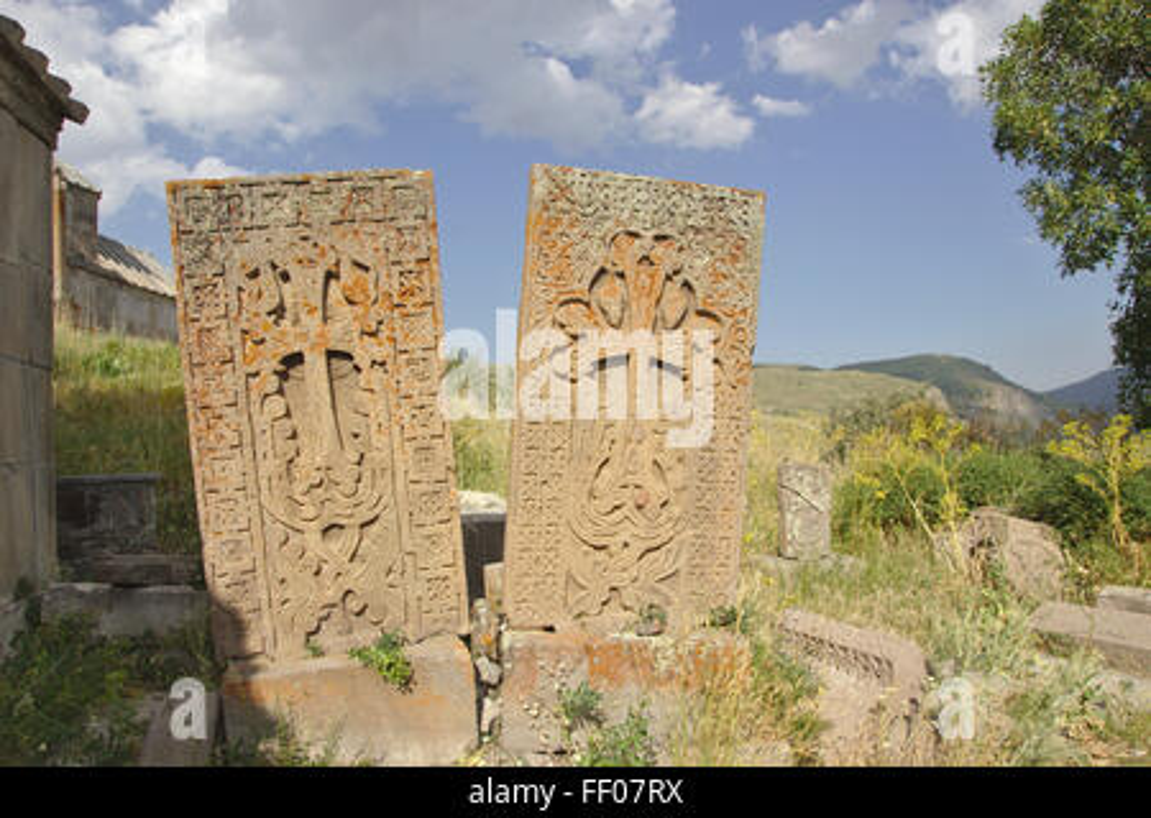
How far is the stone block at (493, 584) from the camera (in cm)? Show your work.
Edges: (495, 562), (495, 613)
Real span ≈ 27.0 cm
Apparent span = 613 - 562 = 51 px
Focal length ≈ 810 px
Distance from the camera = focal length · real span / apparent span = 810 · 27.0 / 51 = 428.8 cm
